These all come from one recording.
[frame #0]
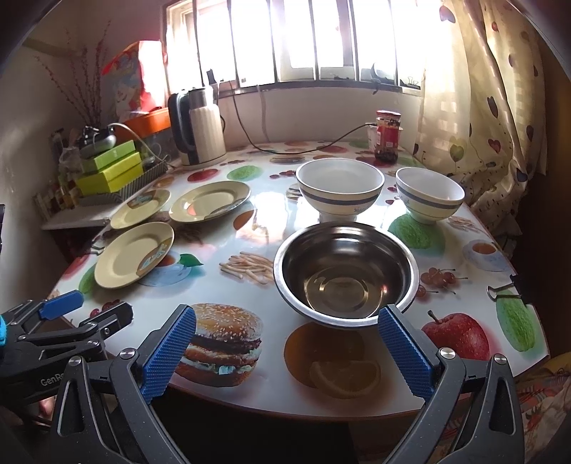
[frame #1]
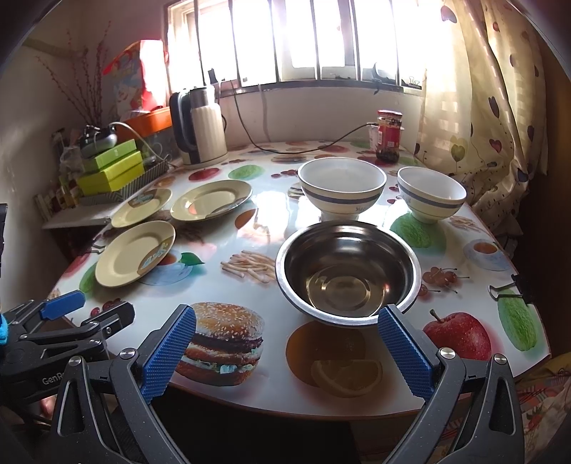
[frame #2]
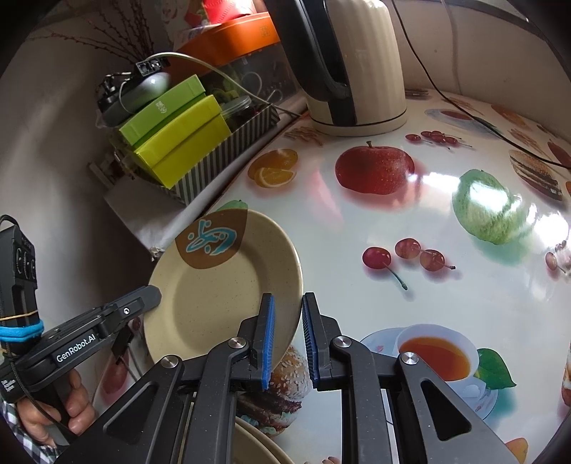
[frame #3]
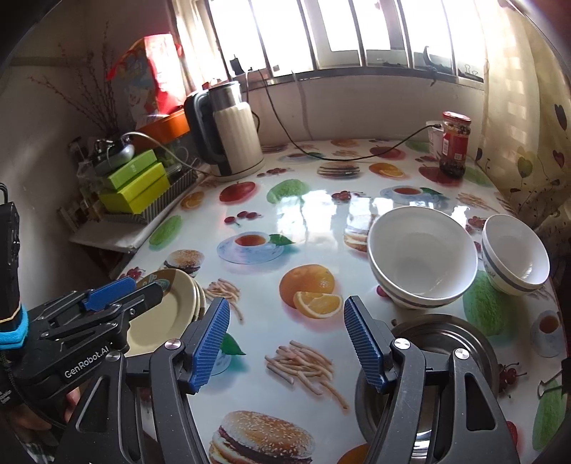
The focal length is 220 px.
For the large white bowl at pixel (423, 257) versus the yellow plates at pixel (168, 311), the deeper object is the yellow plates.
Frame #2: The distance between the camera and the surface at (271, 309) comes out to 11 centimetres.
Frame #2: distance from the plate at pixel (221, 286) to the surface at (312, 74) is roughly 19 centimetres
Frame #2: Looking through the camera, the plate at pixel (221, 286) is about 16 centimetres away.
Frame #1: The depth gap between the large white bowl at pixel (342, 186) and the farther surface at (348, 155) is 26 centimetres.
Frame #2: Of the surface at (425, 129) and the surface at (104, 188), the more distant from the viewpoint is the surface at (104, 188).
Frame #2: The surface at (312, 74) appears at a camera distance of 15 centimetres.
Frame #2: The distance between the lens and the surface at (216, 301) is 16 centimetres.
